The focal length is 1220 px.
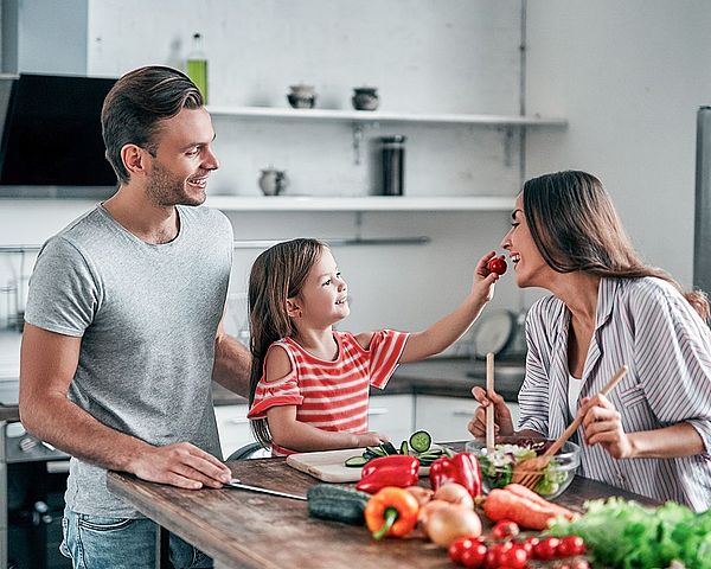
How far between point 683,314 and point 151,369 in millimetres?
1164

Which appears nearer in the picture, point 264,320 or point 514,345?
point 264,320

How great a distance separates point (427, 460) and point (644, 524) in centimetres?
76

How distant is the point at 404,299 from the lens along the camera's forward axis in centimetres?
535

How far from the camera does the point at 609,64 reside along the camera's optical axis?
4977mm

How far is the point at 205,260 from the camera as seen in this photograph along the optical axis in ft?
9.43

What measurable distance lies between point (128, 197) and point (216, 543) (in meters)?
0.98

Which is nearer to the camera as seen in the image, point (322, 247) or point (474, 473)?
point (474, 473)

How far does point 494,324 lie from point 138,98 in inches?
110

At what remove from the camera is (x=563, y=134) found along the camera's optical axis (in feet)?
17.3

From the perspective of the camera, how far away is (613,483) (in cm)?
267

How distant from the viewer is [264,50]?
4957 mm

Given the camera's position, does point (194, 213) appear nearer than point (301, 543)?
No

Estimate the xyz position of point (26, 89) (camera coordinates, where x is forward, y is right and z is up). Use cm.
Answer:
(411, -110, 65)

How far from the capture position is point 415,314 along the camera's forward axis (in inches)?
211

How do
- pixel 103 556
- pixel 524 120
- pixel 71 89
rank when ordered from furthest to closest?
pixel 524 120 → pixel 71 89 → pixel 103 556

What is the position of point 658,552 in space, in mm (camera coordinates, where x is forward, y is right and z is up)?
(1881, 465, -412)

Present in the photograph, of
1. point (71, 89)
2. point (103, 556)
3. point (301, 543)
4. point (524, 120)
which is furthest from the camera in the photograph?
point (524, 120)

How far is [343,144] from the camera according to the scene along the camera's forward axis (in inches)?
202

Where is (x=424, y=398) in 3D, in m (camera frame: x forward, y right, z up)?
(4.68, 0.26, -0.44)

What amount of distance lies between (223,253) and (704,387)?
1.15 m

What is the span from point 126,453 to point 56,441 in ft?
0.55

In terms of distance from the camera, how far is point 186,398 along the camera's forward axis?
2791mm
